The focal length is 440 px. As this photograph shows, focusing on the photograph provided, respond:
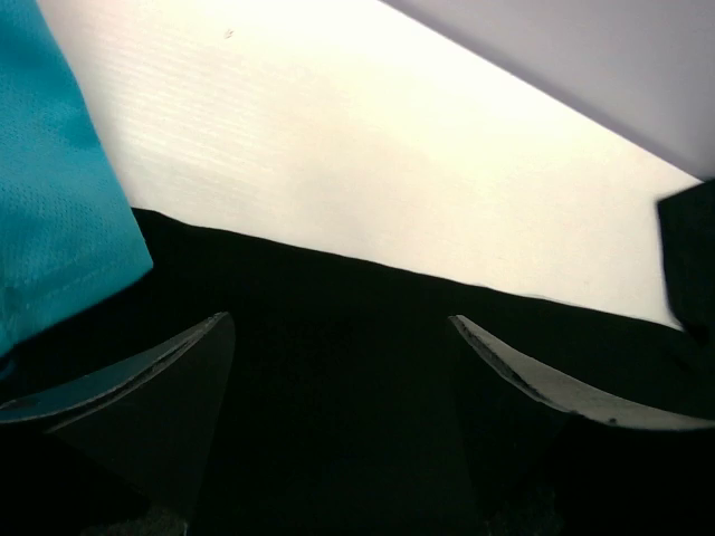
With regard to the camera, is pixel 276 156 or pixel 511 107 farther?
pixel 511 107

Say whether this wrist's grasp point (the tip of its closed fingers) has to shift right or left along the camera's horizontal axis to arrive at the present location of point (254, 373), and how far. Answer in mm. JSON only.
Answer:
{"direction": "left", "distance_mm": 40}

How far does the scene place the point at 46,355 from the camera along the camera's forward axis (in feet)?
0.541

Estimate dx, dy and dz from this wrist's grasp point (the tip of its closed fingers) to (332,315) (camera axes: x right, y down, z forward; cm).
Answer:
(-0.6, 0.3, 6.4)

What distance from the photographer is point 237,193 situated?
0.650 ft

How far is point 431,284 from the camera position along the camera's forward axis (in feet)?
0.780

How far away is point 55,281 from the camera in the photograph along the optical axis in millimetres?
130

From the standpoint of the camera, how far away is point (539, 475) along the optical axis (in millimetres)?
75

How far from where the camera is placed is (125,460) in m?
0.080

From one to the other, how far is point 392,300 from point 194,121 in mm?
126

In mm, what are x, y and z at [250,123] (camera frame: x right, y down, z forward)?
(-48, -69, 202)

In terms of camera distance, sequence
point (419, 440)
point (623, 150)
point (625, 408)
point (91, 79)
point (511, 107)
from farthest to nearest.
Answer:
point (623, 150) > point (511, 107) > point (419, 440) > point (91, 79) > point (625, 408)

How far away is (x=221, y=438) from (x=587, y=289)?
240 millimetres

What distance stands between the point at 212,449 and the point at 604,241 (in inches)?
10.79

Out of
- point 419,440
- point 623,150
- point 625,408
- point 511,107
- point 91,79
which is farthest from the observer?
point 623,150

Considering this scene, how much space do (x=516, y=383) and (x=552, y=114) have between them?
9.93 inches

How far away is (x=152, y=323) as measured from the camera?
18.0 centimetres

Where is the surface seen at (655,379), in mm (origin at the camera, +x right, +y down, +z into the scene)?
(214, 76, 310)

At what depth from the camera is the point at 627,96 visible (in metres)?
0.281

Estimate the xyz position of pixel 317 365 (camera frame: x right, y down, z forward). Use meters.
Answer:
(-0.018, 0.044, 0.208)

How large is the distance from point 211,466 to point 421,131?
19.6 cm

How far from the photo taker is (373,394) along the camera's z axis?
0.219 meters

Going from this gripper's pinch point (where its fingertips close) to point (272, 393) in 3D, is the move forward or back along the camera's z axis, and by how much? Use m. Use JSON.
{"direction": "forward", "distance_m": 0.049}

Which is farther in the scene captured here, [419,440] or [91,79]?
[419,440]

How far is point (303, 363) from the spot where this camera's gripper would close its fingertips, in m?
0.065

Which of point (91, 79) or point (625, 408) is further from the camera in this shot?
point (91, 79)

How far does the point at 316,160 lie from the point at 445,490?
0.602 ft
